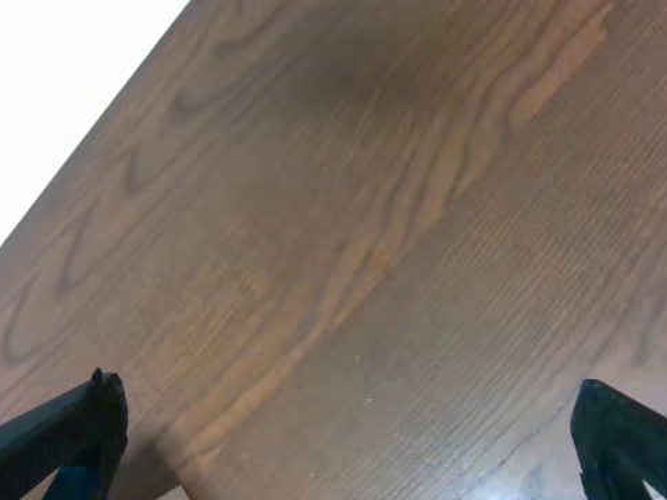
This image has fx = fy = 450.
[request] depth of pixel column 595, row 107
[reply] 336 mm.
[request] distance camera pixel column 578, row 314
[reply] 326 mm.
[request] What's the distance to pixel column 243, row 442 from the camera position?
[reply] 405 mm.
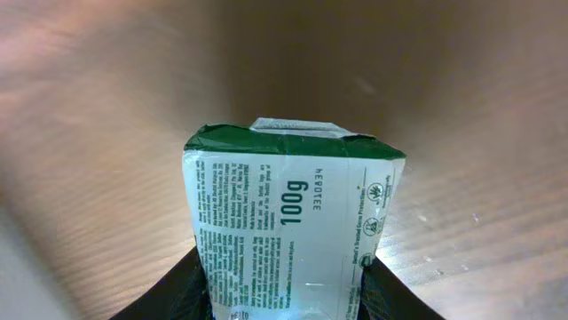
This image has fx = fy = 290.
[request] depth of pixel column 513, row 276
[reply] 135 mm.
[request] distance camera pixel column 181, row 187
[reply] 137 mm.
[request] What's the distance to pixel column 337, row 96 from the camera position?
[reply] 117 mm.
